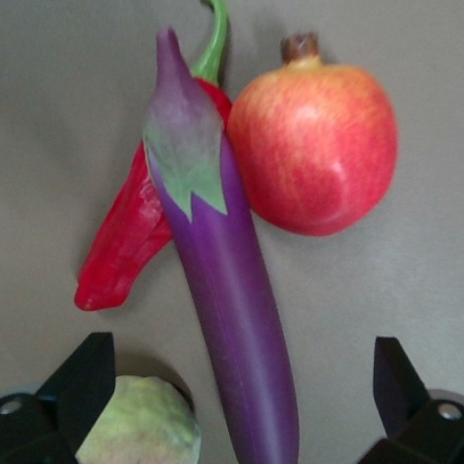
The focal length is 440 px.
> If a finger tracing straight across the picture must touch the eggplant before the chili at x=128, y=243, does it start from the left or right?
right
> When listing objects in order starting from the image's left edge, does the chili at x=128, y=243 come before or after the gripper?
before
